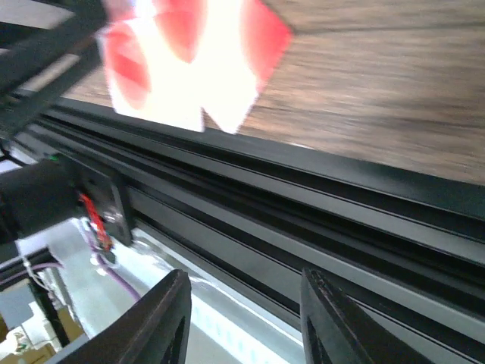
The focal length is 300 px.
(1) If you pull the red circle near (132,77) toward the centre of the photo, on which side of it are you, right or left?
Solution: right
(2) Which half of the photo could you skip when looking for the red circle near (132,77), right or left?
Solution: right
